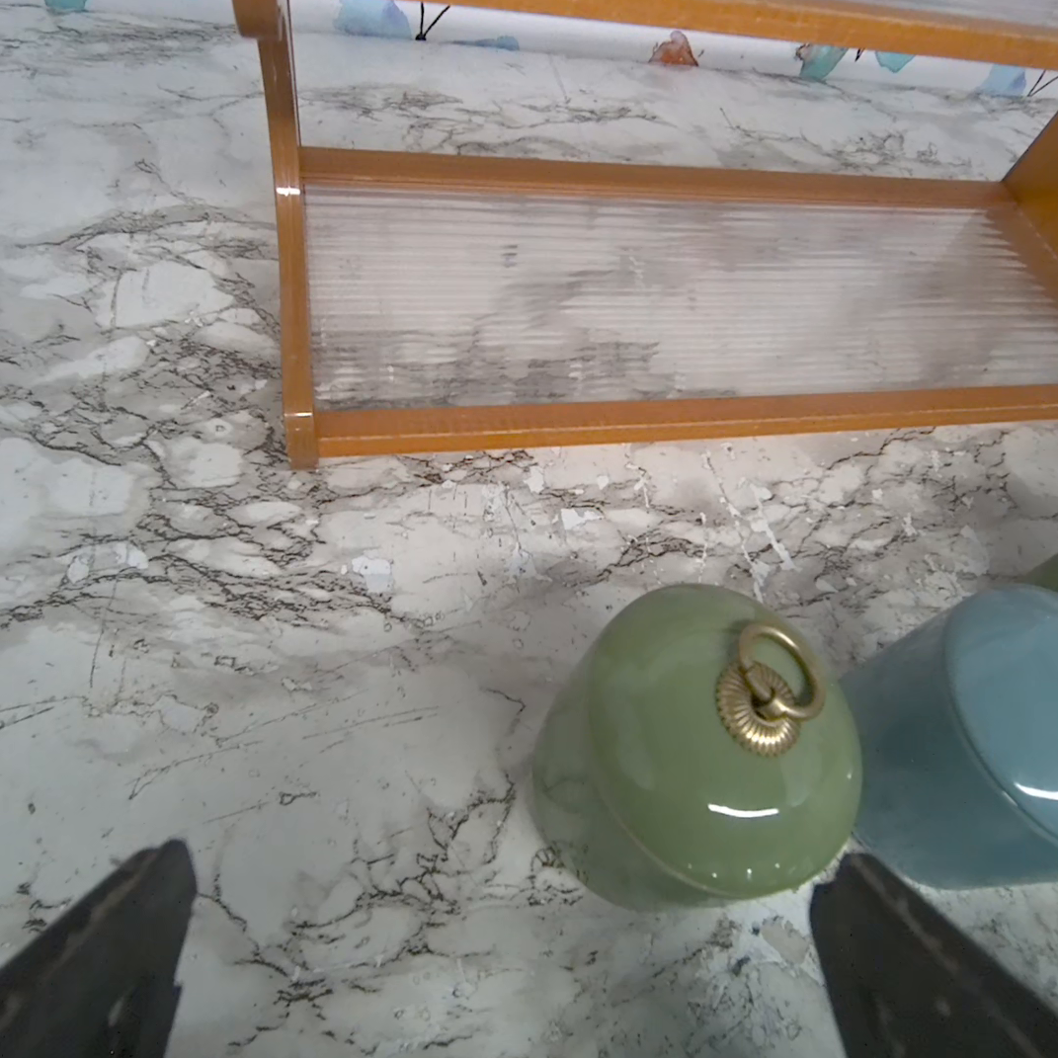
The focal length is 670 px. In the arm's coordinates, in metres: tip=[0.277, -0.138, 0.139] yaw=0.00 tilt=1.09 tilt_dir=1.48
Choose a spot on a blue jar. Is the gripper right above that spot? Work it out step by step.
Blue jar: pixel (1024, 729)
Where the gripper would land: (419, 940)
Offset right in the image ≈ 0.152 m
Offset up in the image ≈ 0.042 m
Image right, in the arm's axes = (cos(yaw), sin(yaw)) = (cos(0.00), sin(0.00)) = (1.000, 0.000)
Image up, in the arm's axes = (-sin(yaw), cos(yaw)) = (0.000, 1.000)
Move = offset right · image right + offset up · image up = 0.152 · (1.000, 0.000) + 0.042 · (0.000, 1.000) = (0.152, 0.042) m
Target = tip + move = (0.277, -0.138) + (0.152, 0.042) = (0.429, -0.096) m
Length of the move = √(0.152² + 0.042²) = 0.158 m
Lined up (within 0.02 m)? 0.158 ≥ 0.02, so no
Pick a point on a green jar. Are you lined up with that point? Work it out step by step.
Green jar: pixel (695, 758)
Where the gripper would land: (419, 940)
Offset right in the image ≈ 0.055 m
Offset up in the image ≈ 0.030 m
Image right, in the arm's axes = (cos(yaw), sin(yaw)) = (cos(0.00), sin(0.00)) = (1.000, 0.000)
Image up, in the arm's axes = (-sin(yaw), cos(yaw)) = (0.000, 1.000)
Move = offset right · image right + offset up · image up = 0.055 · (1.000, 0.000) + 0.030 · (0.000, 1.000) = (0.055, 0.030) m
Target = tip + move = (0.277, -0.138) + (0.055, 0.030) = (0.332, -0.108) m
Length of the move = √(0.055² + 0.030²) = 0.063 m
Lined up (within 0.02 m)? 0.063 ≥ 0.02, so no
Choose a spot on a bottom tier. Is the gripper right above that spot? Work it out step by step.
Bottom tier: pixel (536, 301)
Where the gripper would land: (419, 940)
Offset right in the image ≈ 0.042 m
Offset up in the image ≈ 0.267 m
Image right, in the arm's axes = (cos(yaw), sin(yaw)) = (cos(0.00), sin(0.00)) = (1.000, 0.000)
Image up, in the arm's axes = (-sin(yaw), cos(yaw)) = (0.000, 1.000)
Move = offset right · image right + offset up · image up = 0.042 · (1.000, 0.000) + 0.267 · (0.000, 1.000) = (0.042, 0.267) m
Target = tip + move = (0.277, -0.138) + (0.042, 0.267) = (0.319, 0.129) m
Length of the move = √(0.042² + 0.267²) = 0.270 m
Lined up (within 0.02 m)? 0.270 ≥ 0.02, so no
